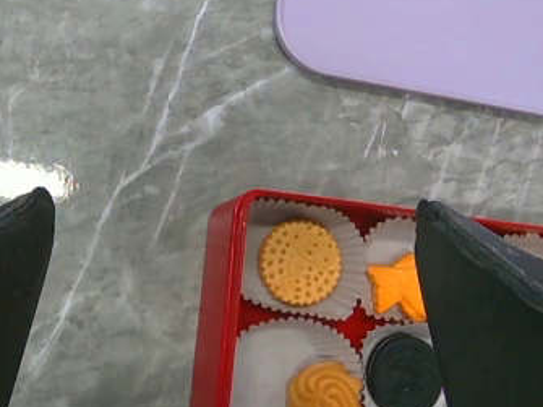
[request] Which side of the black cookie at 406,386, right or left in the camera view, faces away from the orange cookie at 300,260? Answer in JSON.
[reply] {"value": "right"}
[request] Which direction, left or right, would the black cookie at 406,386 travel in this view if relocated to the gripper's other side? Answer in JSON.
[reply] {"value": "left"}
